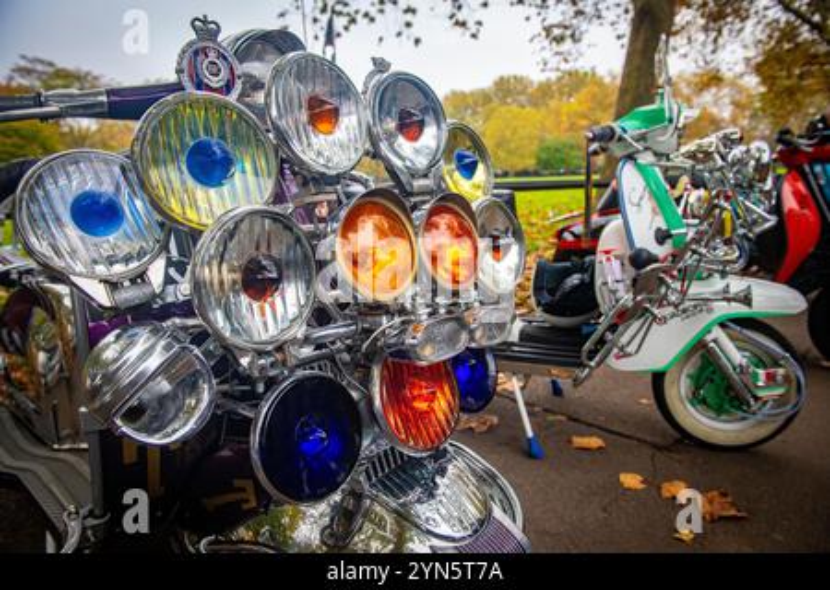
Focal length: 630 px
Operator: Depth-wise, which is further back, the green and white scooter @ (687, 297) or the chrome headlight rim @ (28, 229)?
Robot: The green and white scooter.
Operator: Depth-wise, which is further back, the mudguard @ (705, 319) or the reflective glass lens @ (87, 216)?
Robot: The mudguard.
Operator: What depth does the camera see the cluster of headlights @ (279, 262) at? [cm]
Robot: 69.2 cm.
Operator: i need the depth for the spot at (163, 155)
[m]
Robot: 0.671 m.
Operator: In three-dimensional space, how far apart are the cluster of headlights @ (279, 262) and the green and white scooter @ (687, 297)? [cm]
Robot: 115.0 cm.
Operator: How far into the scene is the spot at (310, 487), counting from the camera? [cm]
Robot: 70.5 cm.
